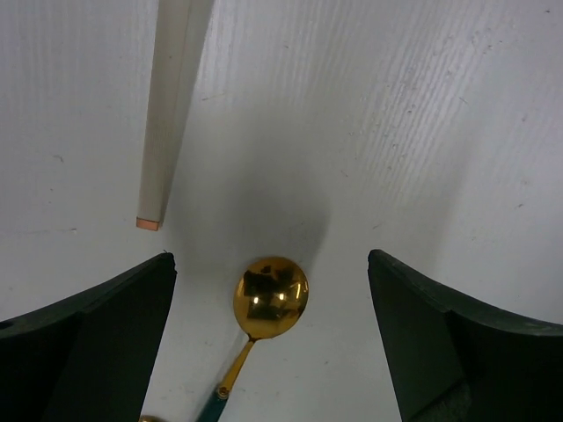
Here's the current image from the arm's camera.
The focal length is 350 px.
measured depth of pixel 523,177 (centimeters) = 17.5
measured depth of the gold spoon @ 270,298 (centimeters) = 18.9
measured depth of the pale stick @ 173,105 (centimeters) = 15.5
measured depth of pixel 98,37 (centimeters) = 14.2
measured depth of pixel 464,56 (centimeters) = 15.1
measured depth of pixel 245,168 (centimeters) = 16.7
